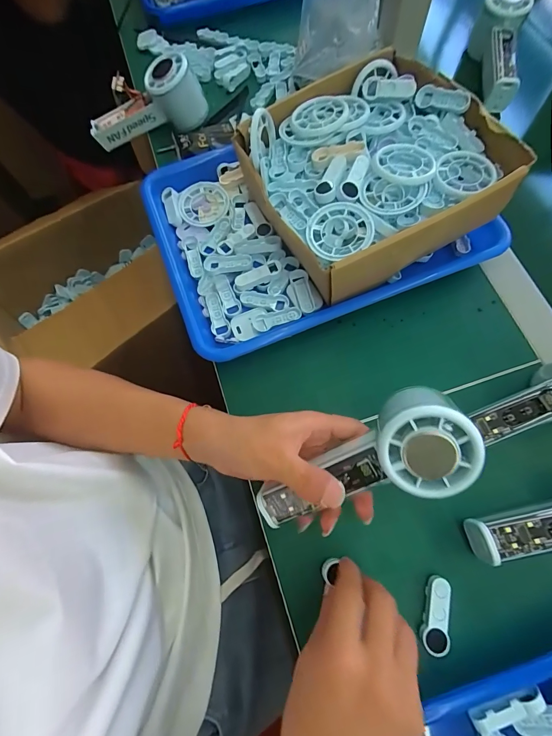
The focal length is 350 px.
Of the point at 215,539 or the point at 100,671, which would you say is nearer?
the point at 100,671

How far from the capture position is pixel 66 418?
0.293 m

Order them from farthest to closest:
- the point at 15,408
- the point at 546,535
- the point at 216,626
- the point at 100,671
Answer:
the point at 216,626 > the point at 15,408 > the point at 546,535 > the point at 100,671

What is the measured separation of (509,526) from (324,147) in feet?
1.183

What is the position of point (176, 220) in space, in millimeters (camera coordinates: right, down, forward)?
(-113, -167, 392)

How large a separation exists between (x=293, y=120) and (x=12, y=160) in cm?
119.5

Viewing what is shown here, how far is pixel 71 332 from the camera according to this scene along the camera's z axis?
599 mm

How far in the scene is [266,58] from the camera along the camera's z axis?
1.567 feet

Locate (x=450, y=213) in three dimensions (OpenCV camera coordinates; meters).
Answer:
(0.139, -0.124, 0.276)

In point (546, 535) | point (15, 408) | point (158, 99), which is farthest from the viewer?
point (158, 99)

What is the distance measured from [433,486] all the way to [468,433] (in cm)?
3.9

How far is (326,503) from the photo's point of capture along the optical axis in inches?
8.64

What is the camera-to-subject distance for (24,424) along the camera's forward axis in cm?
29.4

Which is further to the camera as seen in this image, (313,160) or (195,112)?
(195,112)

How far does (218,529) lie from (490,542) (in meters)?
0.254

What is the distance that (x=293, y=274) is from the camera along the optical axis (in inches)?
14.19

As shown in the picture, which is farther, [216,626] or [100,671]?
[216,626]

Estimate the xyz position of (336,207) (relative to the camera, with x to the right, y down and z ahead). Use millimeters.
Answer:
(54, -143, 307)

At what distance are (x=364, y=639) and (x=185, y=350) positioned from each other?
1.605 ft

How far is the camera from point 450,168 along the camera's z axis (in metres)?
0.318

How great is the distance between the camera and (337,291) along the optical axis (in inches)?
12.61

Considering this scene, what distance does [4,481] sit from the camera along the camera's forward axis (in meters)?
0.197

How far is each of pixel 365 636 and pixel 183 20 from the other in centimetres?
75.9
